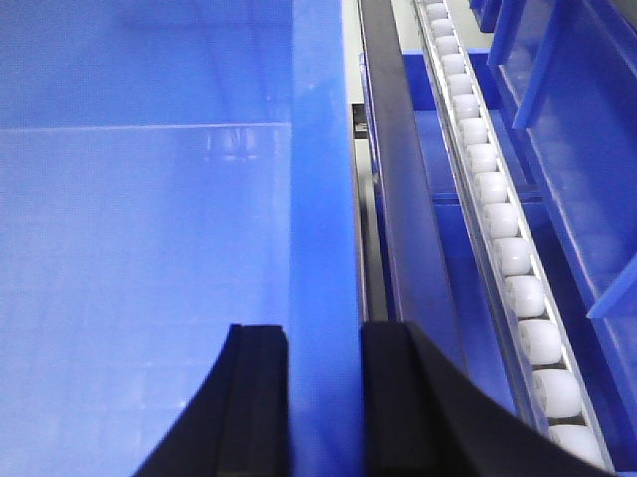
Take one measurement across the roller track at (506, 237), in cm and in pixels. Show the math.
Physical size: about 4.9 cm
Opposite edges: (474, 249), (528, 230)
Apparent size = sqrt((528 - 474)^2 + (249 - 230)^2) = 57 px
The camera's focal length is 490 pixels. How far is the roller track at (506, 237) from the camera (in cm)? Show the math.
Depth = focal length * physical size / apparent size = 490 * 4.9 / 57 = 42.1 cm
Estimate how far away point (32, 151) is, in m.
0.320
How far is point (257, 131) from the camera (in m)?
0.330
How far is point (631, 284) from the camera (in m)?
0.295
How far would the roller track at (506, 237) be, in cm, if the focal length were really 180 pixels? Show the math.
Depth = focal length * physical size / apparent size = 180 * 4.9 / 57 = 15.5 cm
